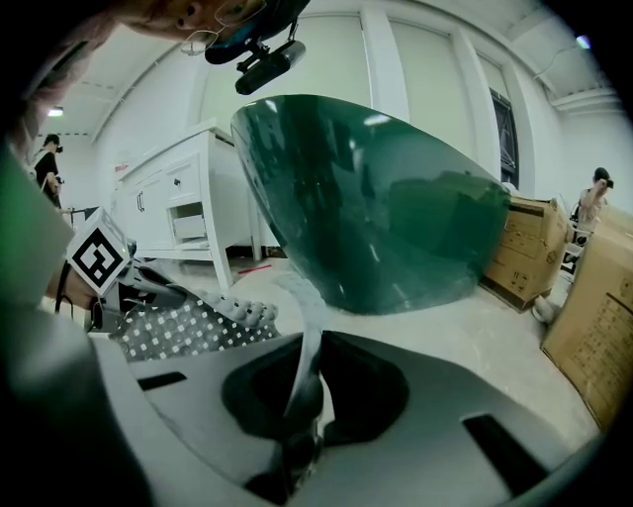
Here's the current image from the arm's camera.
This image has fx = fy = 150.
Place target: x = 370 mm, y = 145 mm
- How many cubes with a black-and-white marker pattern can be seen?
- There is one cube with a black-and-white marker pattern.
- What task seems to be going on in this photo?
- Someone seems to be handling a large, glossy green object with a hand-held gripper.
- How far off is pixel <351, 327> from whoever took this picture? No need to be exact.
- 47cm, roughly.
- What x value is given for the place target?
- 370 mm
- If you stretched a string from pixel <219, 253> straight to the white cabinet at <187, 203>, how long would it be? No need to be exact.
- Straight line: 29cm.
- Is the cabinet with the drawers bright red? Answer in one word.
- No
- If I drew a straight line from pixel <195, 280> to pixel <188, 227>, how long would it be? No need to be exact.
- I get 35cm.
- How far is pixel <219, 253> from me, looking through this camera? No need to be exact.
- Somewhere near 64cm.
